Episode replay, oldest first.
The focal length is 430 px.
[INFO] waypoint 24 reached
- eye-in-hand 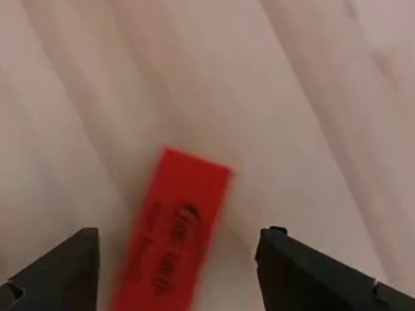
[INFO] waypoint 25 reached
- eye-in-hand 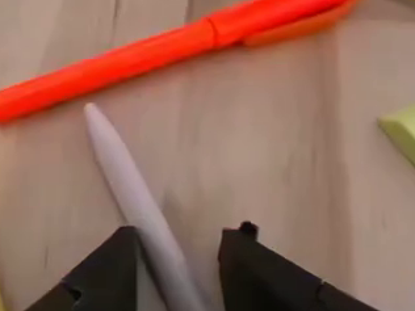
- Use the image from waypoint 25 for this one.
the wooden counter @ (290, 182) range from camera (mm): 123
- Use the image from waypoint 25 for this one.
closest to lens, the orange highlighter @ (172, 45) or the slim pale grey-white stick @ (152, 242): slim pale grey-white stick
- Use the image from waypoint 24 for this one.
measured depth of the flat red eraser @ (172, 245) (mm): 107
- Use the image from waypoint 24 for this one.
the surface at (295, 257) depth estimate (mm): 89
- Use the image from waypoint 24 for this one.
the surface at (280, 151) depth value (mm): 124
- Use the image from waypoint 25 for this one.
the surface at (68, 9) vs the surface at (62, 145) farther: surface at (68, 9)
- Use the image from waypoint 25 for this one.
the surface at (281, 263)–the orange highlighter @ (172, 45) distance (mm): 77
